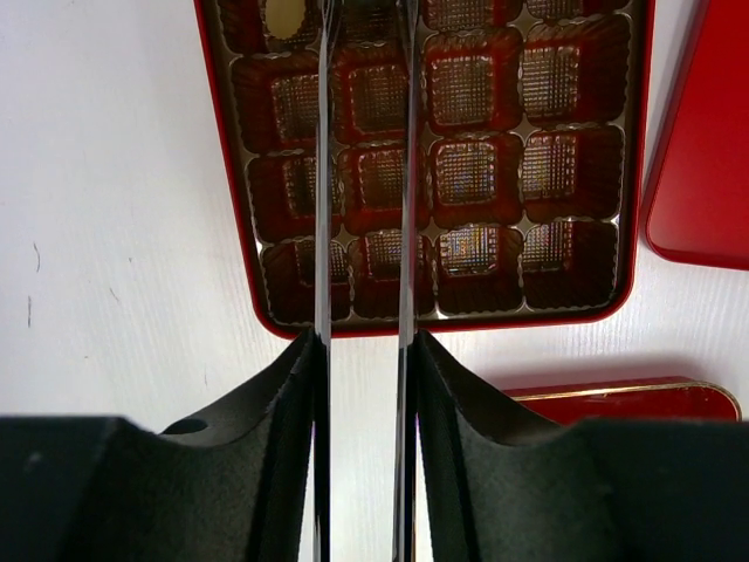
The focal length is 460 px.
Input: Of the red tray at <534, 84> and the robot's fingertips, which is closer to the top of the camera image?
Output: the red tray at <534, 84>
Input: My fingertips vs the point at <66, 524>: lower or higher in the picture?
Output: higher
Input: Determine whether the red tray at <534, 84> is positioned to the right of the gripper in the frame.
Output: yes
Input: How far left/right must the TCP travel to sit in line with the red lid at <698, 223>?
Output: right by 18.2 centimeters
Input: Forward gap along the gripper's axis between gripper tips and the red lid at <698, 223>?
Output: 10.3 centimeters
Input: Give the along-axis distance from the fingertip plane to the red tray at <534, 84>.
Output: 11.2 centimeters
